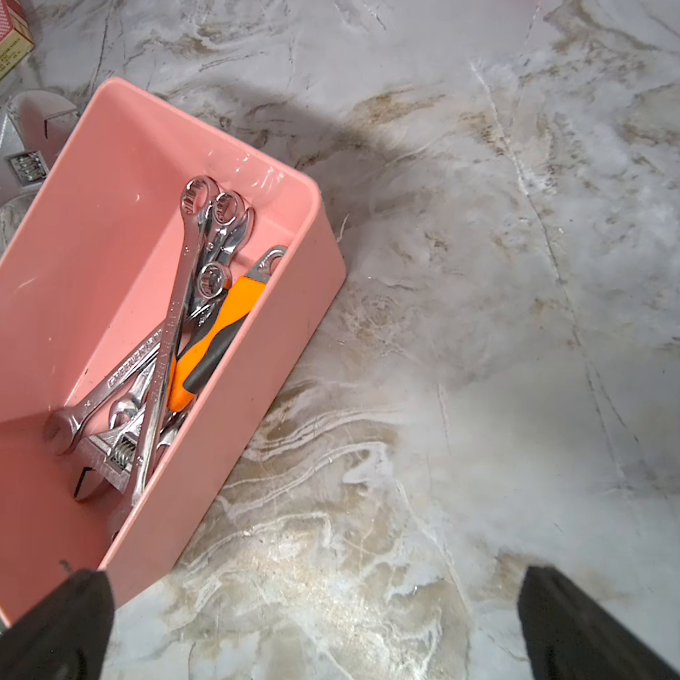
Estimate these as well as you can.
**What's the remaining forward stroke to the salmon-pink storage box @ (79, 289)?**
Around 204 mm

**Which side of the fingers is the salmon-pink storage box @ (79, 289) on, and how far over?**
158 mm left

